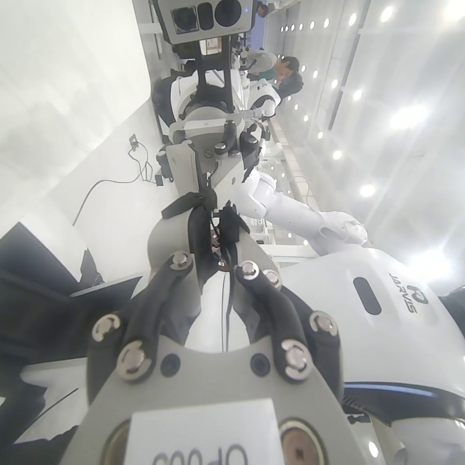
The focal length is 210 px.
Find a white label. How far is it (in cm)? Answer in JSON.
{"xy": [239, 433], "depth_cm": 4.6}
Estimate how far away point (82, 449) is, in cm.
4.5
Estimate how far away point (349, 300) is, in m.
0.376
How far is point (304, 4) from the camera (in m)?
5.468
